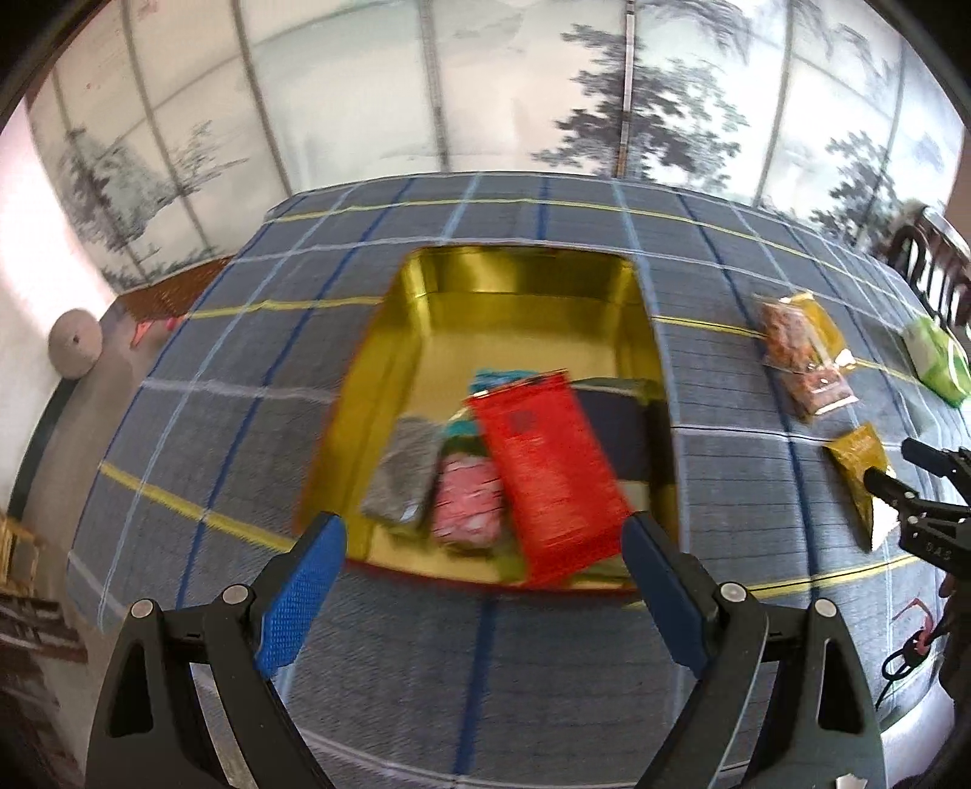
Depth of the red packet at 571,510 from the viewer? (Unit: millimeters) 162 millimeters
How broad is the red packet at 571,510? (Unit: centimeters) 5.2 centimeters
